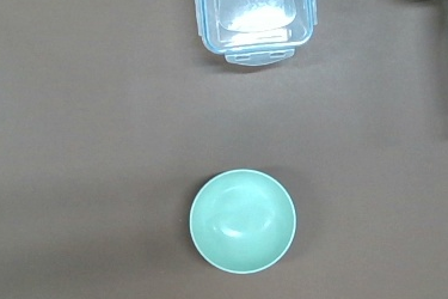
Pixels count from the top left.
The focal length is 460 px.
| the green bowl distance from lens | 0.629 m |
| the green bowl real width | 0.141 m |
